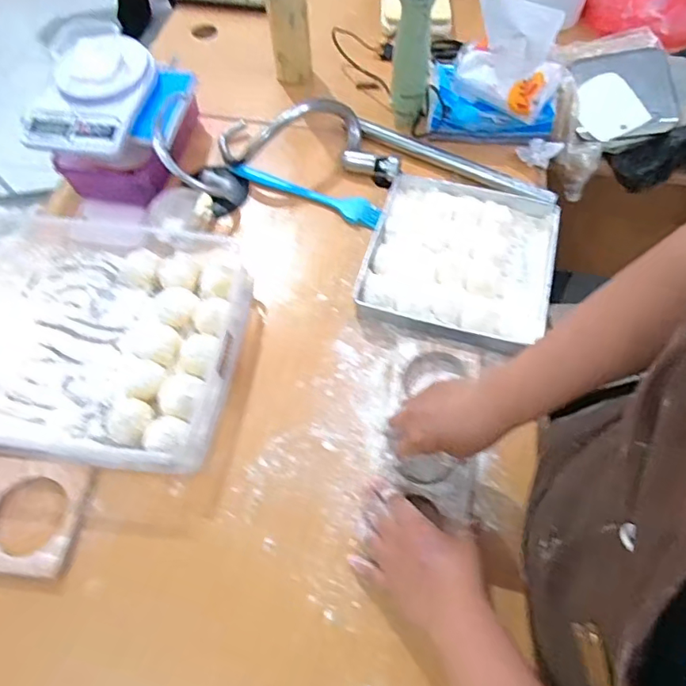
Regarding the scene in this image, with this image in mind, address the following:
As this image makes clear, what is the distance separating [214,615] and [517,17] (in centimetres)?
77.6

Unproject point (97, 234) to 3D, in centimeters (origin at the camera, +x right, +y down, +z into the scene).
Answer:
(-33.2, -14.8, 69.0)

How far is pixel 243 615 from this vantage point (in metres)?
0.508

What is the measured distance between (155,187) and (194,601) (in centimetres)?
51.5

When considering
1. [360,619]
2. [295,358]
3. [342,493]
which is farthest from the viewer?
[295,358]

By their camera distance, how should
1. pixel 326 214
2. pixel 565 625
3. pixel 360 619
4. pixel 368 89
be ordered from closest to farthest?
pixel 565 625
pixel 360 619
pixel 326 214
pixel 368 89

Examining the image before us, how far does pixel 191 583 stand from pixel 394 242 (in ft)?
1.496

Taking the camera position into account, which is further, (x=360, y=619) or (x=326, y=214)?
(x=326, y=214)

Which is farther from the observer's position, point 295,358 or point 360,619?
point 295,358

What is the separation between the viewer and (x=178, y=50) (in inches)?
35.91

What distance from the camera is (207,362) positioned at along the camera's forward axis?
590mm

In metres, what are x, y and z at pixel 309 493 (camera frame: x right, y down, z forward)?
(-0.036, 0.158, 0.548)

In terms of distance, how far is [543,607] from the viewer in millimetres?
380

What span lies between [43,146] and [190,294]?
10.50 inches

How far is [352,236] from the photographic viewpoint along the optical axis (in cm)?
70.2

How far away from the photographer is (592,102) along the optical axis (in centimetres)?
77.3

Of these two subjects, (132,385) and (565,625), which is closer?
(565,625)

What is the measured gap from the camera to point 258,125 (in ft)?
2.615

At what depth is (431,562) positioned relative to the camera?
435 millimetres

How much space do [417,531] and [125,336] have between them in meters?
0.412

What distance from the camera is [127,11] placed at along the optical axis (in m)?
2.025

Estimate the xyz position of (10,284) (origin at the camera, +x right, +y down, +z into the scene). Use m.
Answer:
(-0.427, -0.076, 0.659)

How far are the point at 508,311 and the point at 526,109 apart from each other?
0.981 feet
